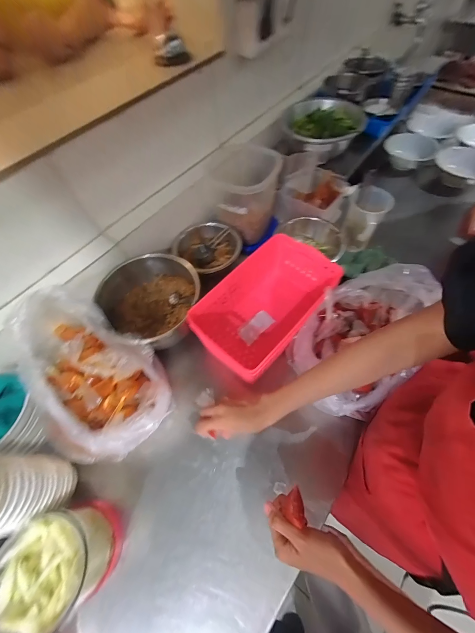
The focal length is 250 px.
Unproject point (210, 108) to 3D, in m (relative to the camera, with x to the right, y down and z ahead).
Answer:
(-0.071, -0.556, 0.662)

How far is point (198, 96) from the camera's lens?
24.68 inches

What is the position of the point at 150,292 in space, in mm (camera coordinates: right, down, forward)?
(-217, -60, 618)

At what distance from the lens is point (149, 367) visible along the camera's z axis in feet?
1.483

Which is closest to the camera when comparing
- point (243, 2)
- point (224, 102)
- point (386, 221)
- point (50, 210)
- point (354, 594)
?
point (354, 594)

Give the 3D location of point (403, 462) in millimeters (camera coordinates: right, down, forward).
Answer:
(210, 185, 314)

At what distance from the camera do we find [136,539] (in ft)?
1.359

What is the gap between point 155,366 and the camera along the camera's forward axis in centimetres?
45.9

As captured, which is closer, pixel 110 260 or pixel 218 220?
pixel 110 260

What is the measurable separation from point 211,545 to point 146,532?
0.373 ft

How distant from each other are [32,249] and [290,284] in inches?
21.15

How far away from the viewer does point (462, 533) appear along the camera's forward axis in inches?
7.10

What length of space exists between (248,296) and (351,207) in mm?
332

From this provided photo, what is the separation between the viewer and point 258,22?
0.565m

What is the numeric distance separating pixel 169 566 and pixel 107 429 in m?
0.239

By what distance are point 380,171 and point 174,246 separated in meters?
0.720

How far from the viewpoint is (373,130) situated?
2.412ft

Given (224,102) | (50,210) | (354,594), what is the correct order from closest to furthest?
(354,594) < (50,210) < (224,102)

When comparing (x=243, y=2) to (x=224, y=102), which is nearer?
(x=243, y=2)

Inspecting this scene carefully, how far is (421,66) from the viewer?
1263mm

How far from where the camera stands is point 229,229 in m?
0.654

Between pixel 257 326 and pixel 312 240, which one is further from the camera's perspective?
pixel 312 240

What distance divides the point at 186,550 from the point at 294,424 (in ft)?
0.877
